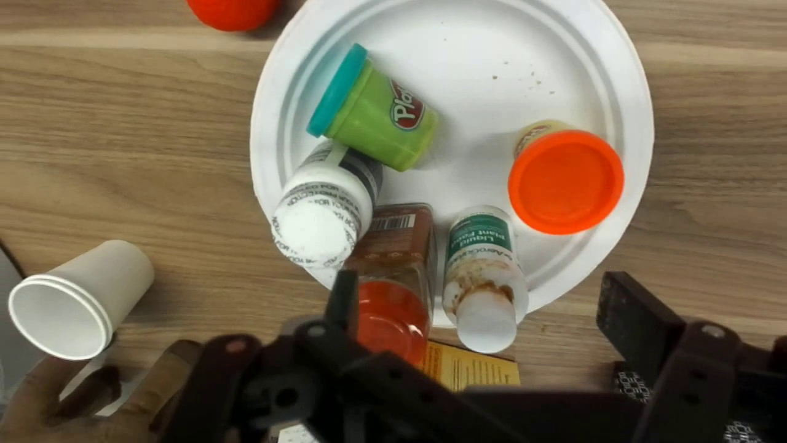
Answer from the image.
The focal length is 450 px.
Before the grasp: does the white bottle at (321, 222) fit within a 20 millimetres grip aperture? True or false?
false
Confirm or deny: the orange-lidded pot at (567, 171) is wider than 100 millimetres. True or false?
false
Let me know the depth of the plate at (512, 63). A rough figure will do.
approximately 239 millimetres
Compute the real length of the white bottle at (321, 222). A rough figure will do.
approximately 65 millimetres
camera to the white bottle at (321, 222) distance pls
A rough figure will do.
approximately 200 millimetres
